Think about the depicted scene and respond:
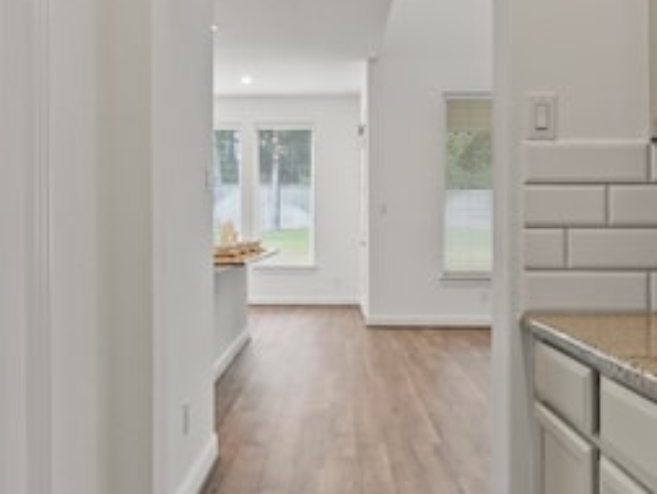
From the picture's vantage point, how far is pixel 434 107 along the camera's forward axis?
8775mm

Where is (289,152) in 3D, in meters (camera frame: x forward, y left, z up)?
(11.27, 0.52, 1.26)

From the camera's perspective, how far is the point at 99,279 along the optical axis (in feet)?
7.13

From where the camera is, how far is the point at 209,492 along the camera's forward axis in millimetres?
3492

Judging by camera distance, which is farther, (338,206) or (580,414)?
(338,206)

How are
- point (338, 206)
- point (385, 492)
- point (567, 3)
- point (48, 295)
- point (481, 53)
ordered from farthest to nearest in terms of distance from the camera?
point (338, 206) → point (481, 53) → point (385, 492) → point (567, 3) → point (48, 295)

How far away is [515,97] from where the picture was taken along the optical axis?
2223mm

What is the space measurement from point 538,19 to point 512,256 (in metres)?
0.62

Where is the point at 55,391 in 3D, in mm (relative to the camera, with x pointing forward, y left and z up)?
(1820, 580, -306)

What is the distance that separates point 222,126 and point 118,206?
9064 millimetres

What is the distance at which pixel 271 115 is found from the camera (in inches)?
439

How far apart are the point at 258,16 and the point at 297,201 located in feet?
15.3

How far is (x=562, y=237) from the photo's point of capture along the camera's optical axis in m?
2.23

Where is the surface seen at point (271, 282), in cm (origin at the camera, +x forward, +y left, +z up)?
(1122, 75, -45)

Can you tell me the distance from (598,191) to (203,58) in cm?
187

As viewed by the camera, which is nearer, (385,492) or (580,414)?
(580,414)

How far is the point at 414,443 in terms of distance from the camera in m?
4.29

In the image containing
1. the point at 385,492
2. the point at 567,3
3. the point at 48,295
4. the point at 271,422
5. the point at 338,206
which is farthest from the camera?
the point at 338,206

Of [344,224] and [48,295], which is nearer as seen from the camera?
[48,295]

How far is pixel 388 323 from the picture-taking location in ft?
29.1

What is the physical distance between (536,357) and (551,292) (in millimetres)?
192

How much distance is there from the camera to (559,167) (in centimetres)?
222

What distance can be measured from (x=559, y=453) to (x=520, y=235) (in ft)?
1.89
